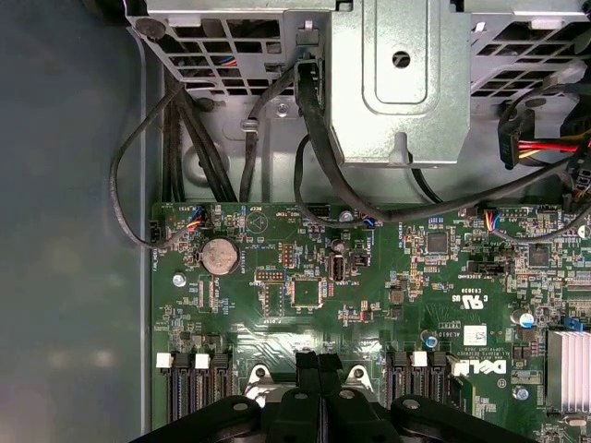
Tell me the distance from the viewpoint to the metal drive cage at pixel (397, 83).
12.4 cm.
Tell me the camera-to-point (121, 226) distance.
17.2 cm.
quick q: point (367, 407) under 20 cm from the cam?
Yes.
